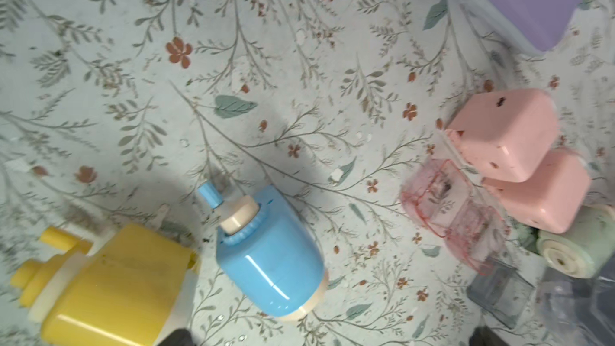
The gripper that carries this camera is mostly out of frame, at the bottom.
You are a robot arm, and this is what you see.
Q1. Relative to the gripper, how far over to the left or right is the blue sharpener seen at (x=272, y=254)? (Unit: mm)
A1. Looks like 40 mm left.

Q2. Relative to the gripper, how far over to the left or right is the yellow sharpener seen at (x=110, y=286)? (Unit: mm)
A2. Looks like 121 mm left.

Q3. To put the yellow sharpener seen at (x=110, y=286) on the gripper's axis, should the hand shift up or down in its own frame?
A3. Move down.

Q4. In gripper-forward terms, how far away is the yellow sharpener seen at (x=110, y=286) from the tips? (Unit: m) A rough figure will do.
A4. Close to 0.05 m.

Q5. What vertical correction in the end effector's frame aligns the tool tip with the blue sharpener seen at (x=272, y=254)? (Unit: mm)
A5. Move the gripper 29 mm down.

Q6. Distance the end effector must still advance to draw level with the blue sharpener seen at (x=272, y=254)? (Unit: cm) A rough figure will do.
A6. I'd say 7 cm.

